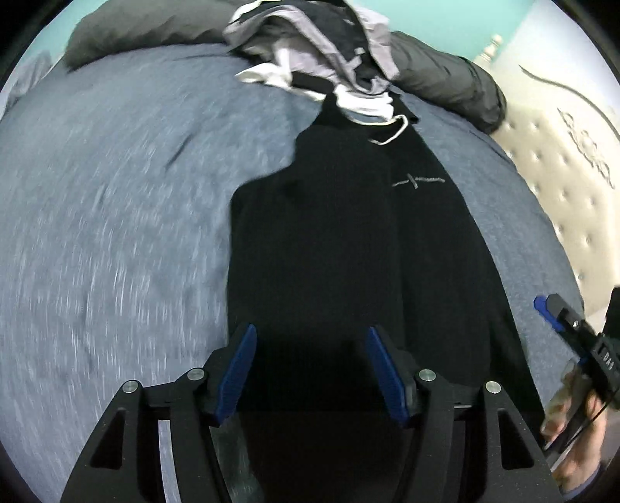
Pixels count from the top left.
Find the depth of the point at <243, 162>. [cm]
23.8 centimetres from the camera.
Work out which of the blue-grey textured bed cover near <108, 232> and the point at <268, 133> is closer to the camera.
It looks like the blue-grey textured bed cover near <108, 232> is nearer.
